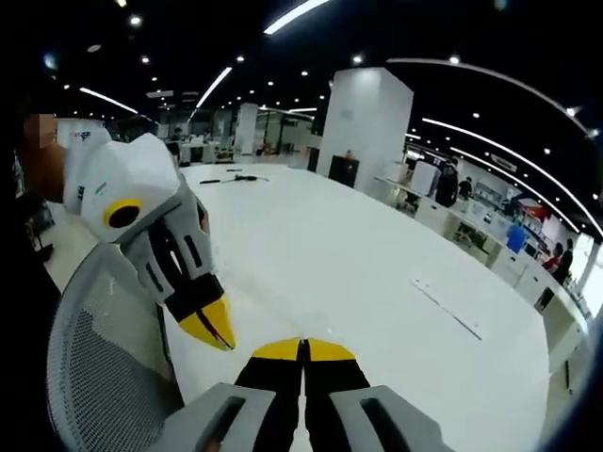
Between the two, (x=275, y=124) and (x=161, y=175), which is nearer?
(x=161, y=175)

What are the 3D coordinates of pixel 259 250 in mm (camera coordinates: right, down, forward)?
(-109, 23, 510)

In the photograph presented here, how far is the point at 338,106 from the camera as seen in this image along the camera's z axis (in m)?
2.240

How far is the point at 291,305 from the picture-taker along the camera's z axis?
0.369 metres

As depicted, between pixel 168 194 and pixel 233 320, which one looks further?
pixel 233 320

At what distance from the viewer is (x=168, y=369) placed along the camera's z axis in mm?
205

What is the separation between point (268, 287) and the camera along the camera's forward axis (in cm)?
40.0

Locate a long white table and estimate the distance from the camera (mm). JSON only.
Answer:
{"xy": [359, 254], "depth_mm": 580}

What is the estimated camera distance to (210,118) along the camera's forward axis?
15.706ft

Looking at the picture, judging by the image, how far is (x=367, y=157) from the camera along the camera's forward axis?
7.500 ft

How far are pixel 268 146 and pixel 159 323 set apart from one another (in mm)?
5878

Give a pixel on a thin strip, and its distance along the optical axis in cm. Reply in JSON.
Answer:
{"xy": [445, 306], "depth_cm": 41.6}

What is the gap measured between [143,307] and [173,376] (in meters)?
0.136

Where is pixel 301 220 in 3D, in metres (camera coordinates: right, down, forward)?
(0.001, -0.077, 0.723)

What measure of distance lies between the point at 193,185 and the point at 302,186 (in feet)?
2.048

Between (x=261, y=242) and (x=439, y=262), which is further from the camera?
(x=439, y=262)

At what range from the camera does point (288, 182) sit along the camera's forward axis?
3.938 feet

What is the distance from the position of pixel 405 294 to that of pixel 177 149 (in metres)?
5.286

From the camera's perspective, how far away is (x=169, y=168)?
0.100m
